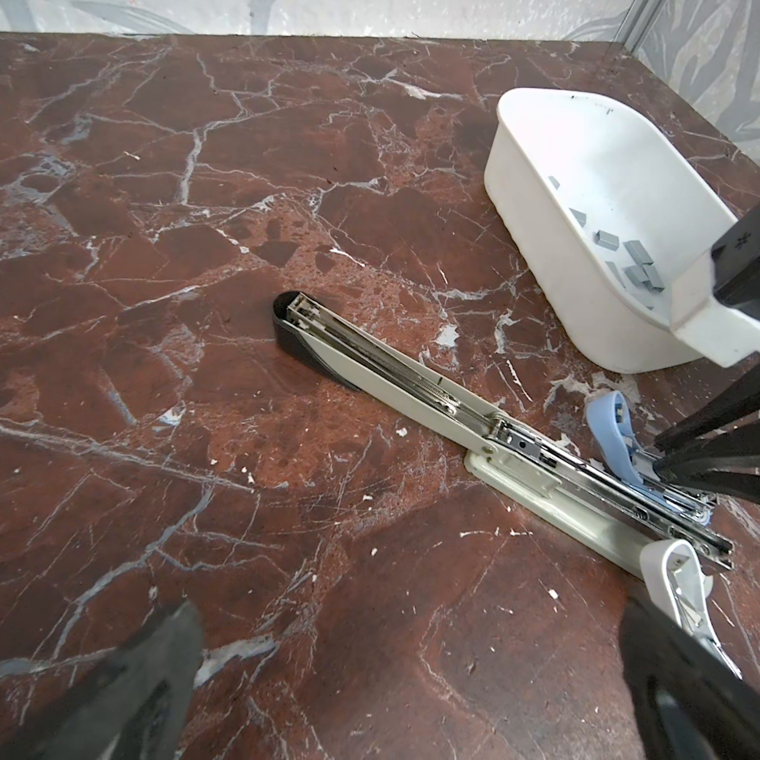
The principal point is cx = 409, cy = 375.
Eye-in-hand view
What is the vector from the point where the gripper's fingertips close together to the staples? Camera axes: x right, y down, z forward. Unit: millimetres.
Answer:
[199, -135, 277]
